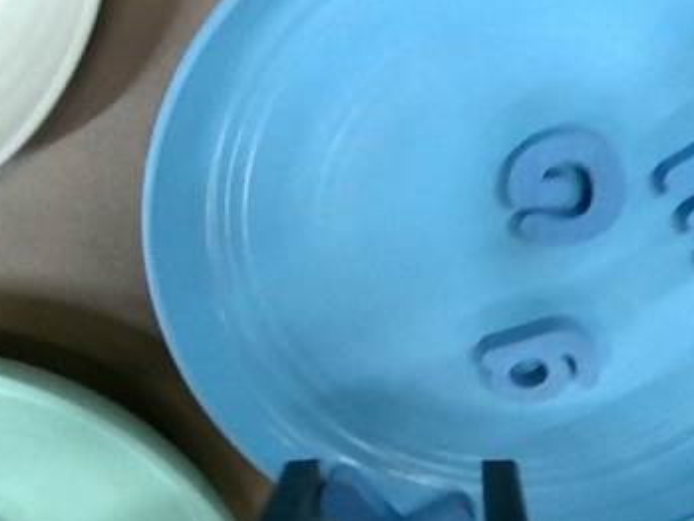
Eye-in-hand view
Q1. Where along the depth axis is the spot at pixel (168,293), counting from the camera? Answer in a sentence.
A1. The photo places the spot at pixel (168,293) at a depth of 21.5 cm.

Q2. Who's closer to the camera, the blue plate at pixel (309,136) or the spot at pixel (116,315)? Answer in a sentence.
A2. The nearer to the camera, of the blue plate at pixel (309,136) and the spot at pixel (116,315), is the blue plate at pixel (309,136).

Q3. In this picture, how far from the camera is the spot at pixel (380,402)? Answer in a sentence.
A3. The estimated depth of the spot at pixel (380,402) from the camera is 23.6 cm.

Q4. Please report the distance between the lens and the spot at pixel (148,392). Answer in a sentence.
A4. The distance between the lens and the spot at pixel (148,392) is 26.0 cm.

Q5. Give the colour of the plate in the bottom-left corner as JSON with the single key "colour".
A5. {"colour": "green"}

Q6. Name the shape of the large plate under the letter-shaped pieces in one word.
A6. Round

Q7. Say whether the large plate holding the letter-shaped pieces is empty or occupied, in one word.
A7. Occupied

